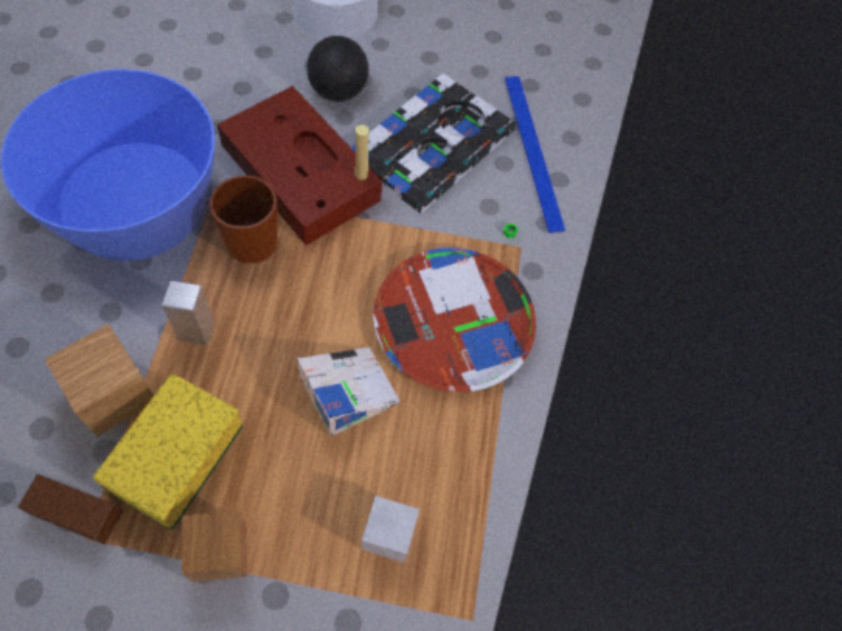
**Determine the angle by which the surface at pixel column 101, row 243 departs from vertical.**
16 degrees.

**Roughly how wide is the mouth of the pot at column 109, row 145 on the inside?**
18.3 cm.

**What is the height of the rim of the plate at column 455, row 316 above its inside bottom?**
0.8 cm.

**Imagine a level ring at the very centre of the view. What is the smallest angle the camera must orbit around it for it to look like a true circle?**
29 degrees.

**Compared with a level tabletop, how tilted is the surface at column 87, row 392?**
0 degrees.

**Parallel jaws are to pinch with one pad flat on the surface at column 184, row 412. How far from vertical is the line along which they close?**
0 degrees.

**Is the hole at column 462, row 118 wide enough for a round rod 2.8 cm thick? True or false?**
True.

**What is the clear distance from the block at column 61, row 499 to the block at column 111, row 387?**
4.8 cm.

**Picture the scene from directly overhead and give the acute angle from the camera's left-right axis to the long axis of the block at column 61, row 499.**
19 degrees.

